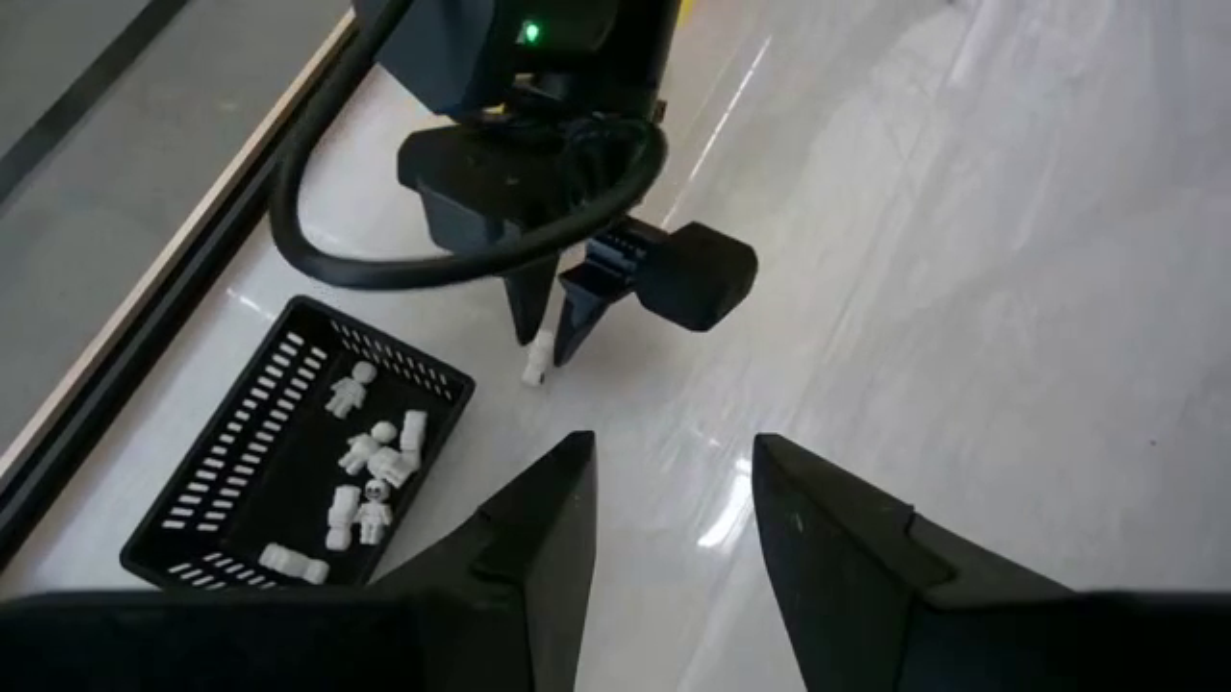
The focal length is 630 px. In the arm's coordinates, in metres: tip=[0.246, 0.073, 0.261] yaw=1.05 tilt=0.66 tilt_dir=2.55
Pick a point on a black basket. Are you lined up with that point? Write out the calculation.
Black basket: at (245, 498)
Where the gripper would land if lowered vertically: (617, 522)
Gap right in the picture ≈ -0.212 m
Gap up in the picture ≈ 0.011 m
Picture right, in the arm's axes = (cos(yaw), sin(yaw)) = (cos(1.05), sin(1.05)) = (0.498, 0.867)
Picture up, in the arm's axes = (-sin(yaw), cos(yaw)) = (-0.867, 0.498)
Move = gap right * picture right + gap up * picture up = -0.212 * (0.498, 0.867) + 0.011 * (-0.867, 0.498) = (-0.115, -0.178) m
Target = tip + move = (0.246, 0.073) + (-0.115, -0.178) = (0.131, -0.105) m
Distance to move = sqrt((-0.115)^2 + (-0.178)^2) = 0.212 m
Lined up (within 0.02 m)? 0.212 >= 0.02, so no
